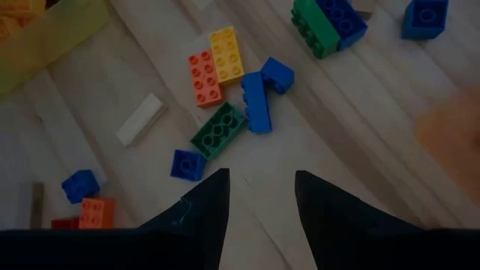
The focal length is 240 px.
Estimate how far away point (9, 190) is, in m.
0.352
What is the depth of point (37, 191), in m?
0.336
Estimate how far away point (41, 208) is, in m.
0.337
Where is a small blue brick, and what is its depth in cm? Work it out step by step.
Position in the image: (277, 73)
Edge pixels: (264, 65), (290, 86)
Span in the image = √((290 - 264)² + (86 - 65)²) = 33 px
True span ≈ 3.6 cm
Distance = focal length × true span / span in the image = 240 × 3.6 / 33 = 26.2 cm
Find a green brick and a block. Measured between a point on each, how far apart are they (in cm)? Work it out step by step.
Green brick: pixel (310, 21), depth ≈ 25.6 cm
Block: pixel (222, 127), depth ≈ 27.3 cm
Offset across the image ≈ 14.7 cm
Depth offset = 27.3 - 25.6 = 1.7 cm
Straight-line distance = √(offset across the image² + depth offset²) = √(14.7² + 1.7²) = 14.8 cm
